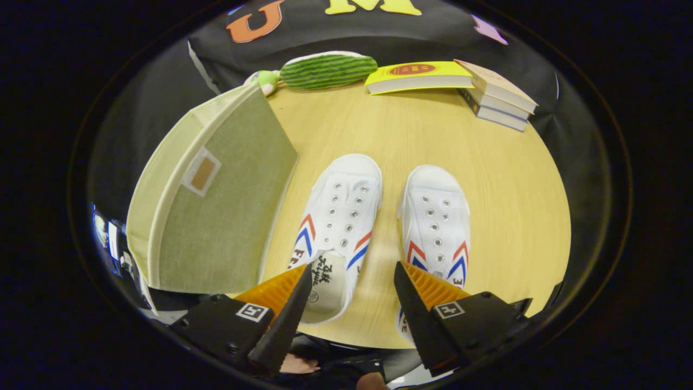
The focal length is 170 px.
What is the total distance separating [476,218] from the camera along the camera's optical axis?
0.647ft

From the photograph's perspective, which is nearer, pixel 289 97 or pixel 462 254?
pixel 462 254

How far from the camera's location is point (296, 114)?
1.244 ft

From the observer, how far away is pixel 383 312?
160 millimetres

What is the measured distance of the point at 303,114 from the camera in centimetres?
37.3

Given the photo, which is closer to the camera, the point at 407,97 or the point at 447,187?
the point at 447,187

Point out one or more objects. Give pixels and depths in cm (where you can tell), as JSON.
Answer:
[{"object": "storage box", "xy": [216, 189], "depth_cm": 13.5}, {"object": "table", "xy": [509, 179]}, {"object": "plush toy", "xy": [325, 69], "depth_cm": 33.7}]

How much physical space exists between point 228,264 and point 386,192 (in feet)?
0.760

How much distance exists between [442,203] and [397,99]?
0.334m

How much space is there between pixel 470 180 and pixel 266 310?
299 mm

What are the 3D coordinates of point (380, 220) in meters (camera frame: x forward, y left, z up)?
(0.219, -0.037, -0.035)

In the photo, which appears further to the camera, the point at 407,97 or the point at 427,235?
the point at 407,97

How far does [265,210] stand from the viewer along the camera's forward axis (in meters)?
0.224

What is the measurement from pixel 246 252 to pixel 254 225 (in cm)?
4.4

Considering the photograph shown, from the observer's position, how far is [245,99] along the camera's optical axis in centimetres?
13.9

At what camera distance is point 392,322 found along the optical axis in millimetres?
151

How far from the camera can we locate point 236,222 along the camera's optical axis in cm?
16.7

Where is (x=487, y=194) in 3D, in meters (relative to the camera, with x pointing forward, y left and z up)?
(0.210, -0.212, 0.004)
